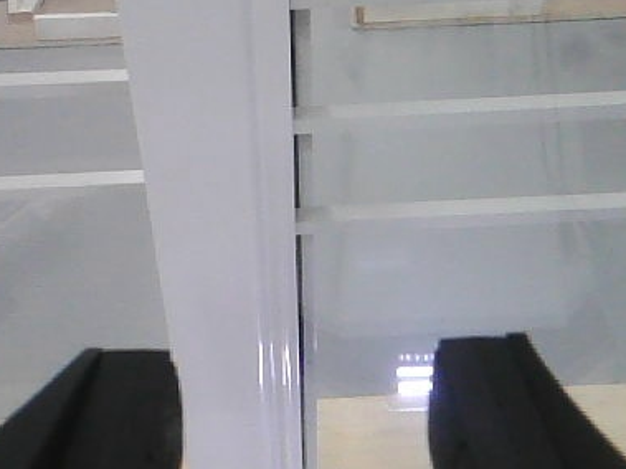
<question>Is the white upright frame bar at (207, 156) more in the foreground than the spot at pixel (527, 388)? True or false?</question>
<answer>false</answer>
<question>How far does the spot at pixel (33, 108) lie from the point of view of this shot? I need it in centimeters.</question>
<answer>41.7 cm</answer>
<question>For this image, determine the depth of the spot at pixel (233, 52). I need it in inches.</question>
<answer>15.1 in</answer>
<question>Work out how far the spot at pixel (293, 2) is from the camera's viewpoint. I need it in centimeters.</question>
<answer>35.2 cm</answer>
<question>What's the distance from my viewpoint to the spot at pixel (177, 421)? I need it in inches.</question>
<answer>4.1 in</answer>
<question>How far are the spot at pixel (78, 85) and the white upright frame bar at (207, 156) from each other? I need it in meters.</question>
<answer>0.072 m</answer>
